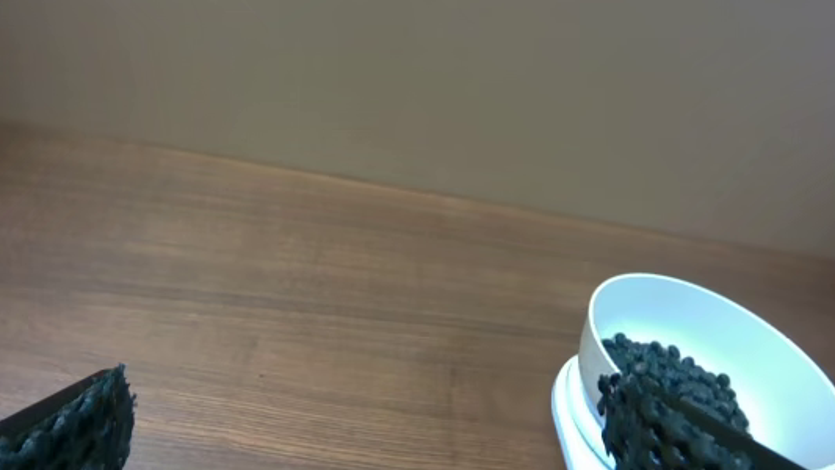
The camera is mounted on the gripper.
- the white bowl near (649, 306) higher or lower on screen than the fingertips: Higher.
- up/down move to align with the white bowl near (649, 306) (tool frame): Down by 18 cm.
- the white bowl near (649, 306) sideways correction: Right by 22 cm.
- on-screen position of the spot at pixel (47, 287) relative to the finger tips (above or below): Above.
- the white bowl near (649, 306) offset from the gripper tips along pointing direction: 27 cm.
